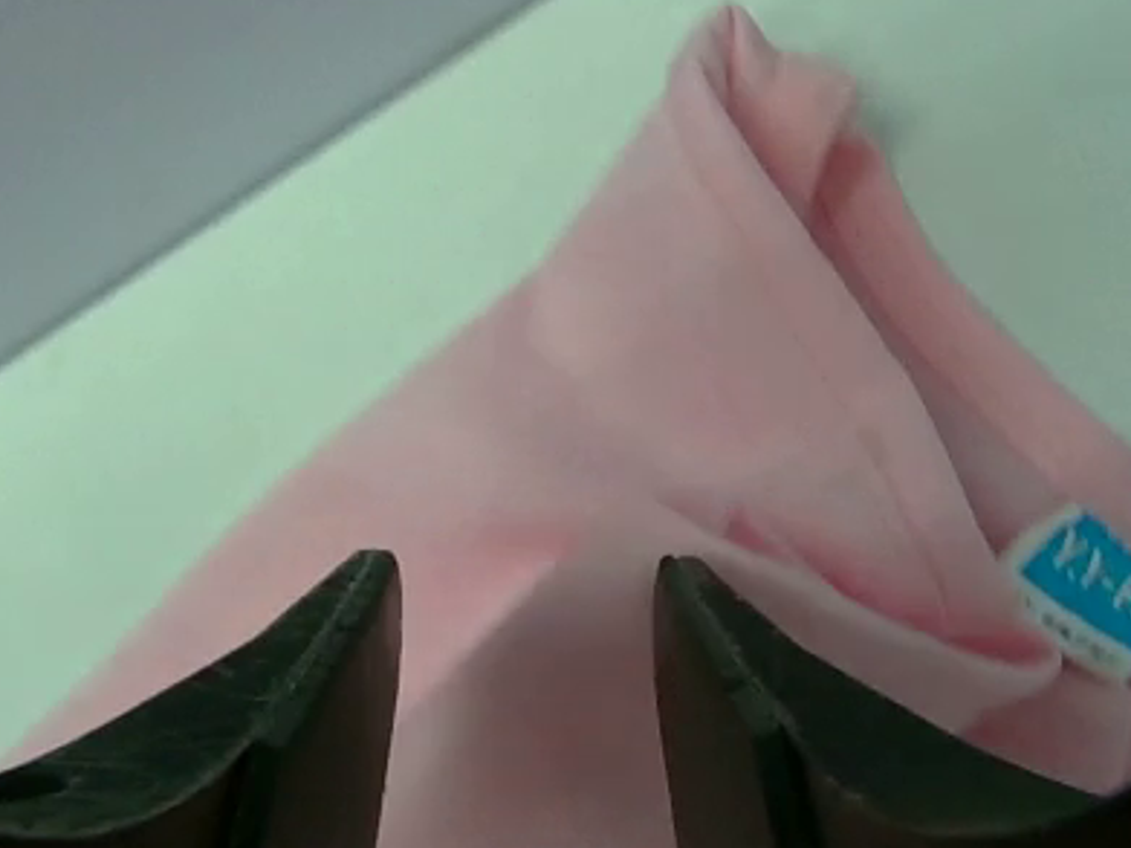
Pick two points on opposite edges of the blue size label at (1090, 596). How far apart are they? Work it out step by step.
Real size ≈ 1.7 cm
Endpoints: (1053, 636), (1130, 553)
Apparent size = √((1130 − 1053)² + (636 − 553)²) = 113 px
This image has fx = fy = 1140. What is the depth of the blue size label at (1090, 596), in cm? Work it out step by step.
Distance = focal length × real size / apparent size = 1140 × 1.7 / 113 = 17.2 cm
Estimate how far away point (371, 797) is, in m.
0.123
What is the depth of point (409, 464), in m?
0.222
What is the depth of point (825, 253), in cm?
20.0
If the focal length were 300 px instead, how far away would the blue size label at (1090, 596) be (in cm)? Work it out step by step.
Distance = focal length × real size / apparent size = 300 × 1.7 / 113 = 4.5 cm
